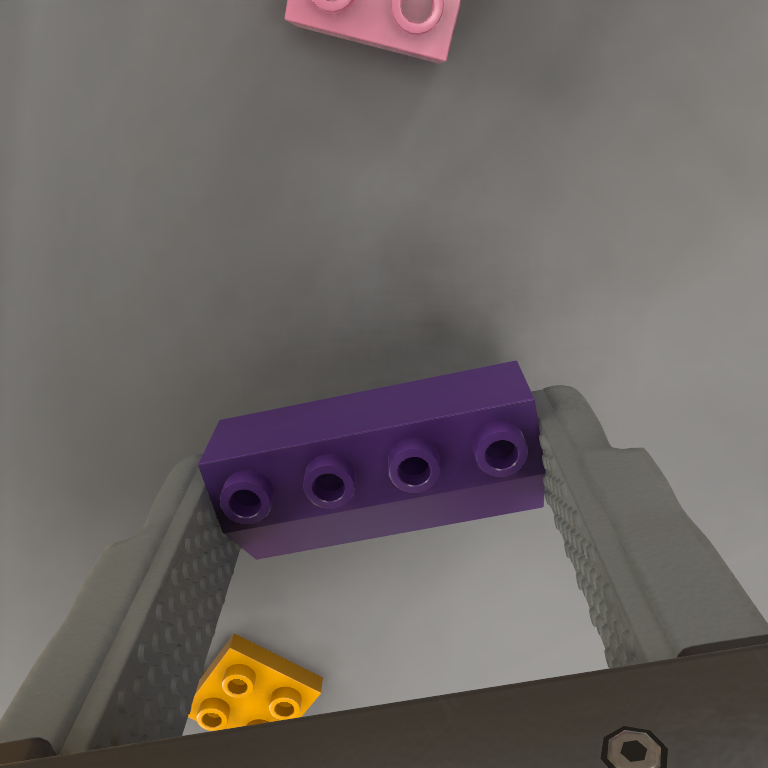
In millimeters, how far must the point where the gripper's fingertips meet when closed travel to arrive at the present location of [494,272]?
56

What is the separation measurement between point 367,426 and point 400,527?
29 millimetres

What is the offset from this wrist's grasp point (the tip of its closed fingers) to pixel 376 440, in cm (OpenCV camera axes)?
(-0.1, -0.6, -1.9)

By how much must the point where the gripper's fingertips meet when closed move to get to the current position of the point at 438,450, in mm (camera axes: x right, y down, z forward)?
(11, -4, -18)

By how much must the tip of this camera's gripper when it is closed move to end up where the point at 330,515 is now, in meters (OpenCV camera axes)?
(-0.010, 0.009, -0.012)

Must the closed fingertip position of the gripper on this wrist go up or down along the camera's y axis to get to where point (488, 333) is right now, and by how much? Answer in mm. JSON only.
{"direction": "up", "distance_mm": 29}

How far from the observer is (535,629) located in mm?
216

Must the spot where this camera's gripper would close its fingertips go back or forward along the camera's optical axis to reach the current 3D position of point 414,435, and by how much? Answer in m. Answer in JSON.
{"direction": "back", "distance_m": 0.019}

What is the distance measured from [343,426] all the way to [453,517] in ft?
0.11

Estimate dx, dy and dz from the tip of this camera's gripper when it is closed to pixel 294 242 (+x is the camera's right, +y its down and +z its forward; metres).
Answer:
(-0.021, -0.050, 0.020)

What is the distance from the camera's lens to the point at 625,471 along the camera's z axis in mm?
110

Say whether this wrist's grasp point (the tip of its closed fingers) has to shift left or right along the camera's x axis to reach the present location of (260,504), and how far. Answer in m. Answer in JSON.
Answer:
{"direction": "left", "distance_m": 0.023}

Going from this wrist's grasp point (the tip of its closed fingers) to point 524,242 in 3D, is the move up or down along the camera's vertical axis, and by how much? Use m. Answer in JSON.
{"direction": "up", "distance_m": 0.050}

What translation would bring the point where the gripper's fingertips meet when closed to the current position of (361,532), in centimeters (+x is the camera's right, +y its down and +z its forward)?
(-0.4, 1.5, 0.0)

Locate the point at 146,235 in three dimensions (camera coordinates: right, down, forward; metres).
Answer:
(-0.056, -0.035, 0.171)

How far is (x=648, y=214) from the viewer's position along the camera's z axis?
0.552 ft

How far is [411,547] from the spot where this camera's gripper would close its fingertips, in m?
0.06

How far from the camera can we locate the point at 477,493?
0.14 meters

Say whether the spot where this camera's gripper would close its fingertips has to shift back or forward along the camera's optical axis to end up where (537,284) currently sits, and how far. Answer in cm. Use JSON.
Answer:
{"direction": "forward", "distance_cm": 2.3}

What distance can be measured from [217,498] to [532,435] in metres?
0.06
